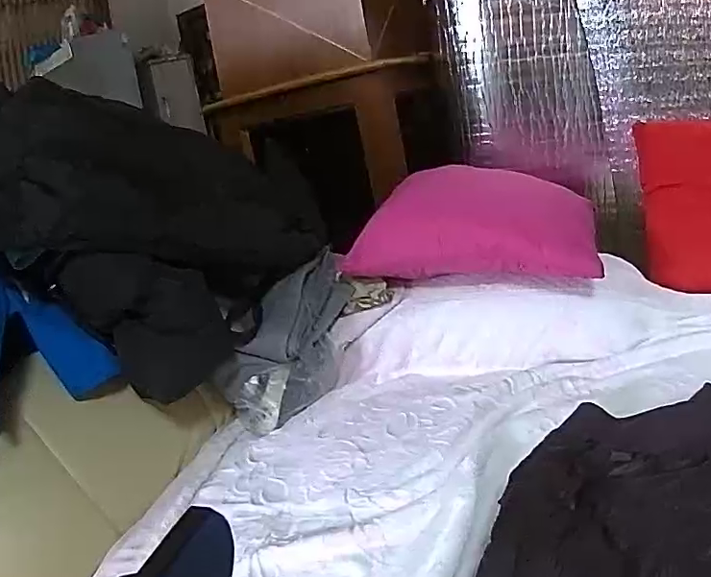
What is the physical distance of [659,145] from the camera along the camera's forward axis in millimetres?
1045

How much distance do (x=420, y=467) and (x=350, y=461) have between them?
0.102 metres

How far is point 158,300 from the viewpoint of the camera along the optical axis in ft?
2.402

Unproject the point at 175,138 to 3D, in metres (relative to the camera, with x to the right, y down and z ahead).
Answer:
(-0.291, -0.237, 0.887)

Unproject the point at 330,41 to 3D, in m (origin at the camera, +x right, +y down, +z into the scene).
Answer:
(-0.066, -0.490, 1.108)

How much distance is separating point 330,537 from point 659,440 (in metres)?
0.352

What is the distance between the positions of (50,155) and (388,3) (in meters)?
0.771

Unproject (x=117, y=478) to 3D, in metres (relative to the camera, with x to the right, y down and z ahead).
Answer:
(-0.319, 0.234, 0.697)

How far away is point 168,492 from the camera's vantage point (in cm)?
73.0

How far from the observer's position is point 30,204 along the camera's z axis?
64.8 cm

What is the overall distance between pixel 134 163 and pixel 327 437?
462 mm

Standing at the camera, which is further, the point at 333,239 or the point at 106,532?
the point at 333,239

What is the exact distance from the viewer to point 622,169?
1.148m

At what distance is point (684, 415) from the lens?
0.548m

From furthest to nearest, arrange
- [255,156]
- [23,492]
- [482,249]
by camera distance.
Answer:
[255,156], [482,249], [23,492]

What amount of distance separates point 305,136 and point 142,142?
1.463 ft

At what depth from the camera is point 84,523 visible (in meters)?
0.639

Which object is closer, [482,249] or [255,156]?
[482,249]

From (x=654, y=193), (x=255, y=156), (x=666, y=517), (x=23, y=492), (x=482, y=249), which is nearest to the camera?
(x=666, y=517)

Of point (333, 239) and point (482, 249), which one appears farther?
point (333, 239)

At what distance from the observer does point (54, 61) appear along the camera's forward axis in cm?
394.5

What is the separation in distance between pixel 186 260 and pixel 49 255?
195 mm

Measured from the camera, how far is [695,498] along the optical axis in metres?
0.406
